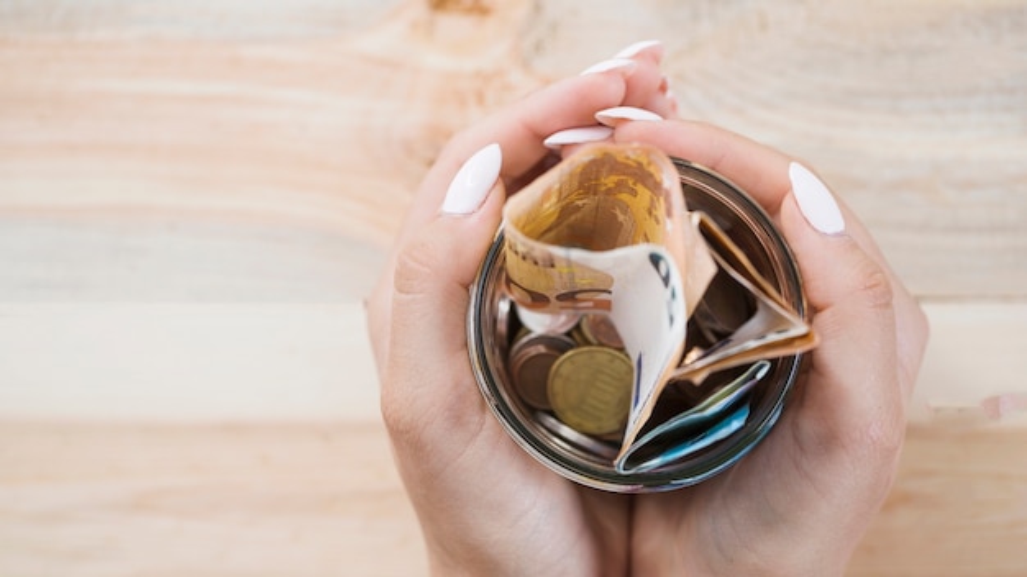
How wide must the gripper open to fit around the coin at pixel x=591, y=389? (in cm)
2.4 centimetres

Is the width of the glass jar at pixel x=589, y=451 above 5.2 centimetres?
yes

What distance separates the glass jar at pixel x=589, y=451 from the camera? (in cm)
31.5 centimetres

